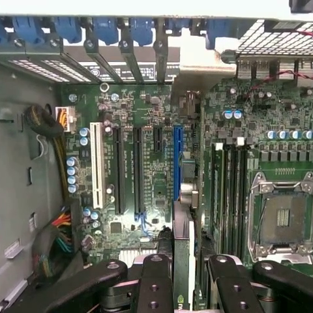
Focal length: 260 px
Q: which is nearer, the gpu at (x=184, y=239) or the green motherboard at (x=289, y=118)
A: gpu
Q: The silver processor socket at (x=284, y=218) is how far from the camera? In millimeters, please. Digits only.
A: 273
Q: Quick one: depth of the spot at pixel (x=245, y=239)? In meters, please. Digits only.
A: 0.277
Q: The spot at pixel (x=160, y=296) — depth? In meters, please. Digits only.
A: 0.078
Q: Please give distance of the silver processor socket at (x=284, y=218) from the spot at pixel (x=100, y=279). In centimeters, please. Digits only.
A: 24.5
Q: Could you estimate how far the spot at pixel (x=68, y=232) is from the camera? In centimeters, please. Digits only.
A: 25.5
